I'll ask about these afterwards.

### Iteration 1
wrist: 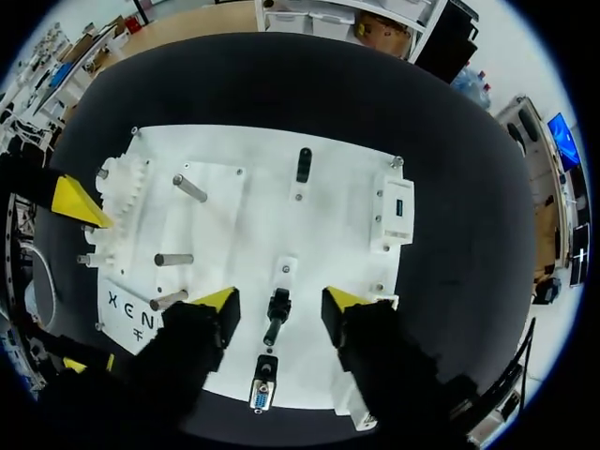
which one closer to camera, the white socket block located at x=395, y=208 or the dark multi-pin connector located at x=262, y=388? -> The dark multi-pin connector.

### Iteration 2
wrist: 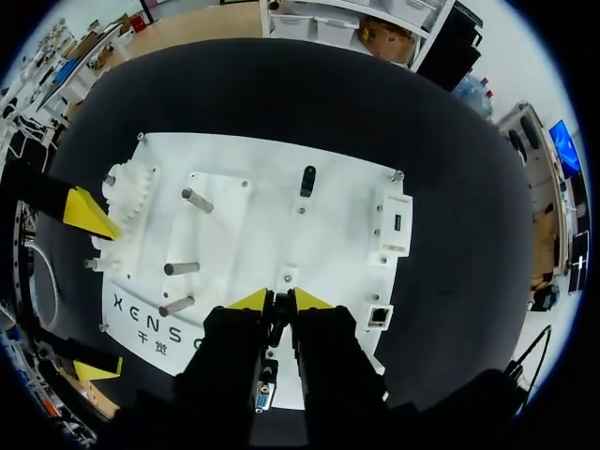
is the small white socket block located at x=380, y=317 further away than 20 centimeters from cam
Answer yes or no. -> No
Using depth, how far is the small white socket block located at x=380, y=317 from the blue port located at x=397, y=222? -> Around 7.5 centimeters, point to point.
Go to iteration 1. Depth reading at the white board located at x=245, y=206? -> Approximately 15.1 centimeters.
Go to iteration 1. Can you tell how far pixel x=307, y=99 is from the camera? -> 17.7 centimeters from the camera.
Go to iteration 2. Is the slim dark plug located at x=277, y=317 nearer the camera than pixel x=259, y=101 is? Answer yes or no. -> Yes
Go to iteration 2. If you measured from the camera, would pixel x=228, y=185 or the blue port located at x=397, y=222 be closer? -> The closer one is the blue port located at x=397, y=222.
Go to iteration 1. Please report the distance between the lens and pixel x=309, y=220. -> Pixel x=309, y=220 sits about 14.9 centimeters away.
